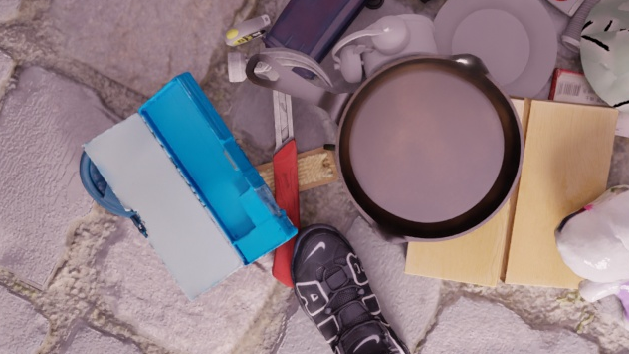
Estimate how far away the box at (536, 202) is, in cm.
119.3
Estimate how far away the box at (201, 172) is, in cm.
114.9
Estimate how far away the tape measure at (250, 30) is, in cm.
119.6
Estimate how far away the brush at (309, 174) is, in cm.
120.7
